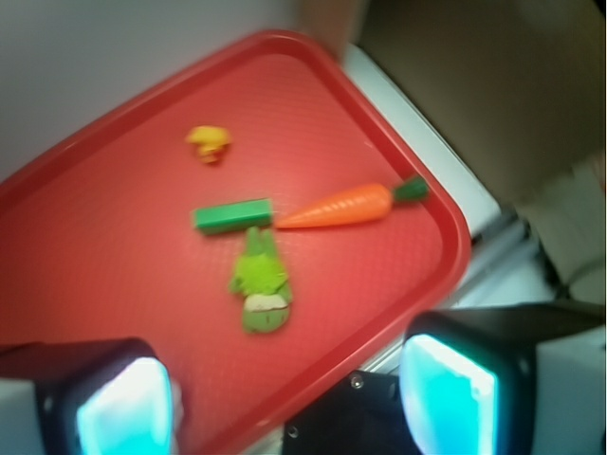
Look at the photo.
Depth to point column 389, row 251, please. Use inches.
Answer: approx. 10.9 in
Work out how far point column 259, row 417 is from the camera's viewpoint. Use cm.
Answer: approx. 23.6 cm
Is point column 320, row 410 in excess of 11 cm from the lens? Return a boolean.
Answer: true
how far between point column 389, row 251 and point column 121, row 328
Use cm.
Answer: approx. 24.0 cm
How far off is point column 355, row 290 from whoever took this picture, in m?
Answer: approx. 0.268 m
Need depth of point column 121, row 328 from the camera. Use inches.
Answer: approx. 10.2 in
